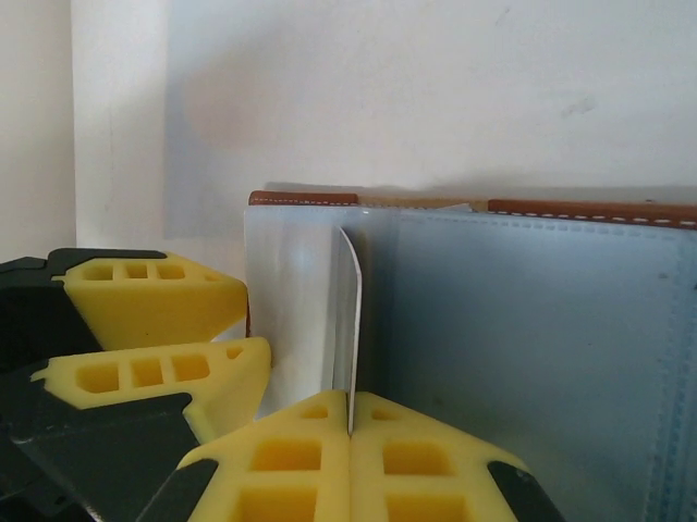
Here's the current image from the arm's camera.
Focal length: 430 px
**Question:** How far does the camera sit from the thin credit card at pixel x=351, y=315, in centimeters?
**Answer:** It's 11.7 cm away.

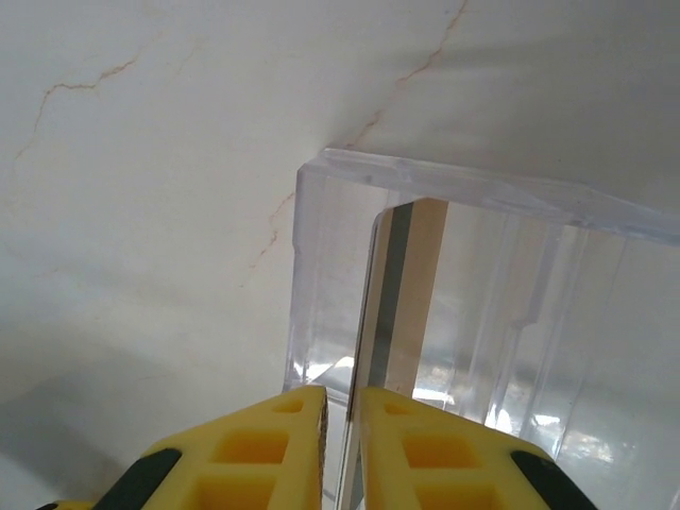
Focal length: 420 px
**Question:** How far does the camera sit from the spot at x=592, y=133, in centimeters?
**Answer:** It's 12.3 cm away.

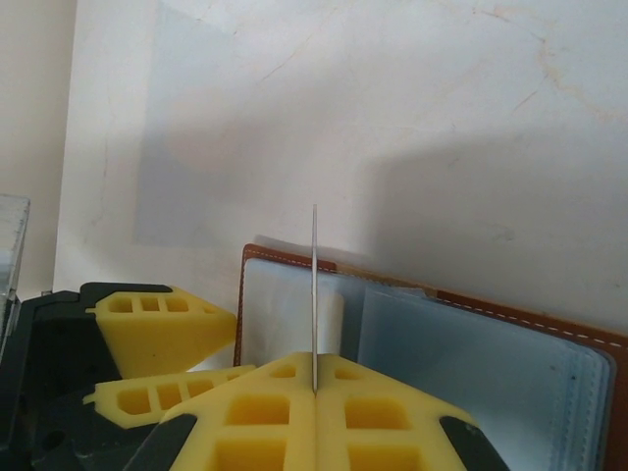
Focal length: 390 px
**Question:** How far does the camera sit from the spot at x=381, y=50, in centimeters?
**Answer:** It's 14.0 cm away.

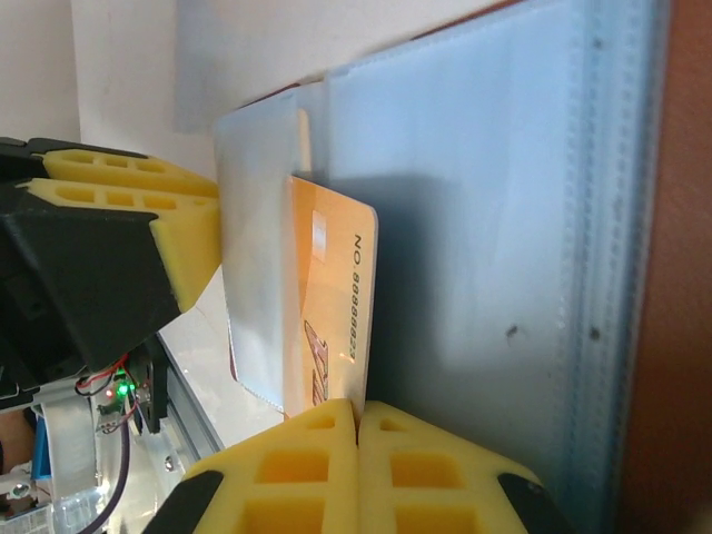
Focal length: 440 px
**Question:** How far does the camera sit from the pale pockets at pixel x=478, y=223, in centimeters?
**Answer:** It's 8.1 cm away.

